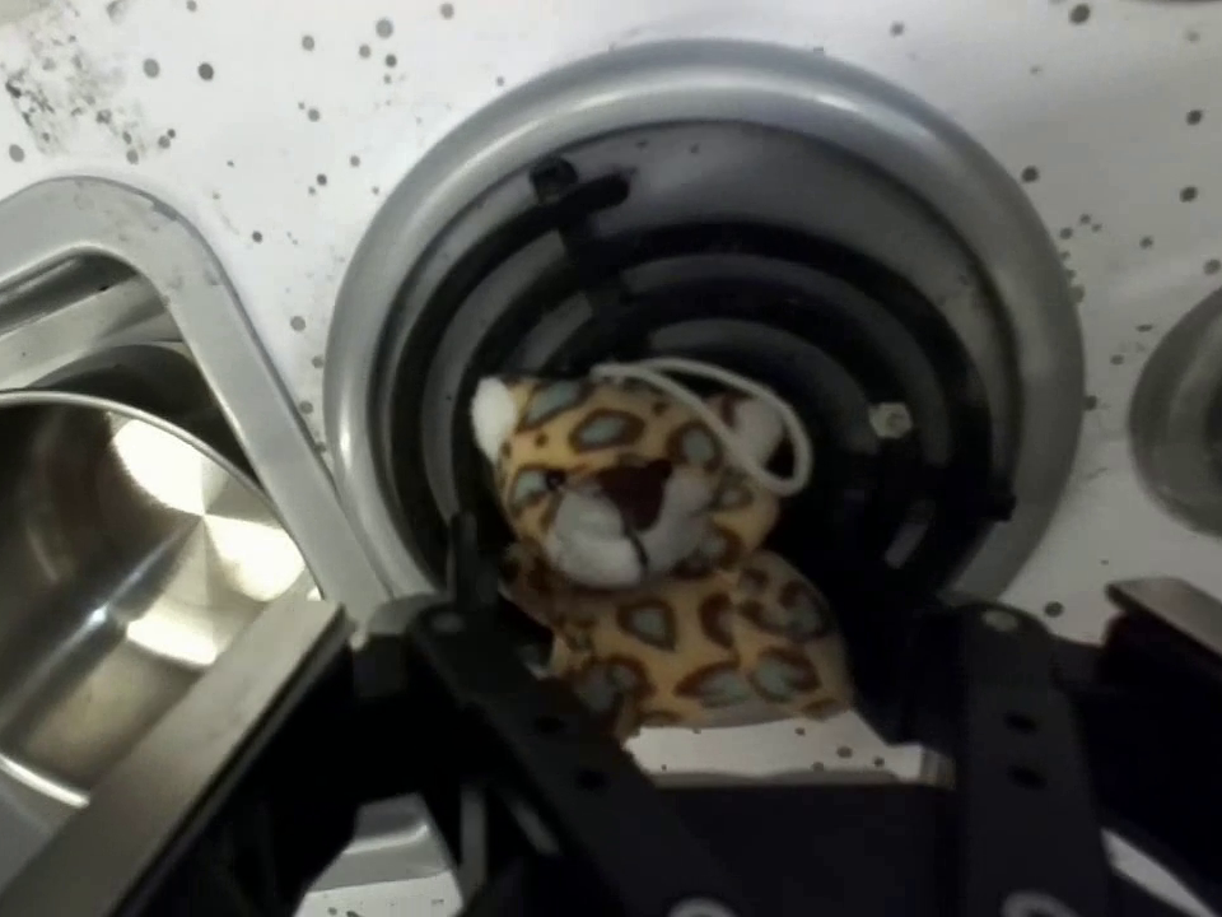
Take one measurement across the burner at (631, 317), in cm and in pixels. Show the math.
Real span ≈ 12.1 cm
Opposite edges: (336, 317), (1075, 319)
Apparent span = sqrt((1075 - 336)^2 + (319 - 317)^2) = 739 px
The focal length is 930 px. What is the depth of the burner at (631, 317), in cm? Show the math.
Distance = focal length * real span / apparent span = 930 * 12.1 / 739 = 15.2 cm
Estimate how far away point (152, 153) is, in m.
0.17
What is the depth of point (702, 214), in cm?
14.7
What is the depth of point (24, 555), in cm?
27.8
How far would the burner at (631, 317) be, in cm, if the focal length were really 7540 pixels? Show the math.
Distance = focal length * real span / apparent span = 7540 * 12.1 / 739 = 123.5 cm
